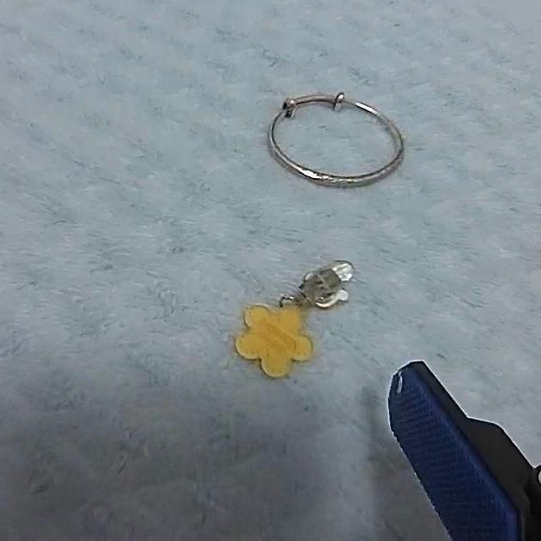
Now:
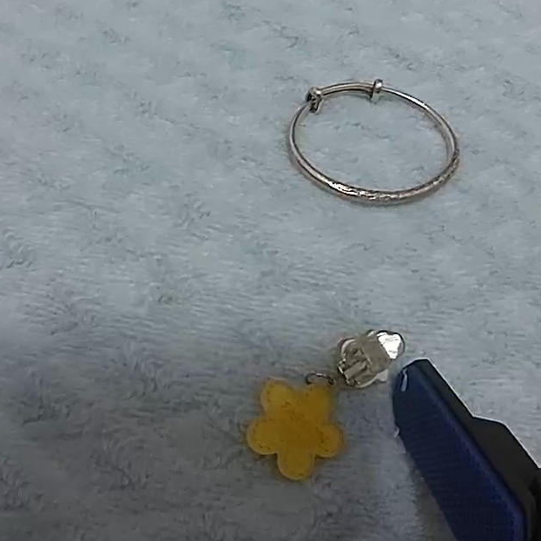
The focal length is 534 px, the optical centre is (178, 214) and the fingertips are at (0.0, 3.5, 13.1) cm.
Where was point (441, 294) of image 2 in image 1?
[388, 249]
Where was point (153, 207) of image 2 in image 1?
[166, 185]
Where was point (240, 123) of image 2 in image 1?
[231, 124]
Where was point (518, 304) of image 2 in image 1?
[453, 259]
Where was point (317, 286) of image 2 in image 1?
[291, 240]
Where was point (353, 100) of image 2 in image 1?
[320, 108]
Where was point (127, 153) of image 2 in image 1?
[144, 144]
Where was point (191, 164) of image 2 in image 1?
[194, 153]
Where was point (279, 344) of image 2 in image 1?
[260, 279]
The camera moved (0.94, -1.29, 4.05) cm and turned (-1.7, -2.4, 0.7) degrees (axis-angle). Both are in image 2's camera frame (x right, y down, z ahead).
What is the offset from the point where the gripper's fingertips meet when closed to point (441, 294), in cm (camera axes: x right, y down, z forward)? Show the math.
In image 1: (388, 249)
Lens distortion: too large to triangulate
Depth ≈ 11.6 cm
Right of the camera ≈ 6.3 cm
Down from the camera ≈ 1.9 cm
Offset = (right, down, depth) − fingertips = (6.3, 1.9, 11.6) − (0.0, 3.5, 13.1) = (6.3, -1.6, -1.5) cm
Between the fingers? no
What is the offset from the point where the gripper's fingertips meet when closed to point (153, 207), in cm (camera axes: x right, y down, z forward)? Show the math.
In image 1: (166, 185)
Lens distortion: small
Corrected for the turn = (166, 185) rotated by (1.7, 2.4, -0.7) degrees = (188, 169)
Shift in y = 169 − 207 = -38 px
Pixels from centre = 169 − 214 = -45 px
Depth = (focal length × move down − pixels from centre × move ahead) / shift = (534 × (-1.29) − (-45) × 4.05) / (-38) = (-688.86 − (-182.25)) / (-38) = -506.61 / (-38) = 13.3 cm
Right of the camera = (x − centre x) × depth / focal length = (153 − 178) × 13.3 / 534 = -0.6 cm
Down from the camera = (y − centre y) × depth / focal length = (207 − 214) × 13.3 / 534 = -0.2 cm
Offset = (right, down, depth) − fingertips = (-0.6, -0.2, 13.3) − (0.0, 3.5, 13.1) = (-0.6, -3.7, 0.2) cm
Between the fingers? no
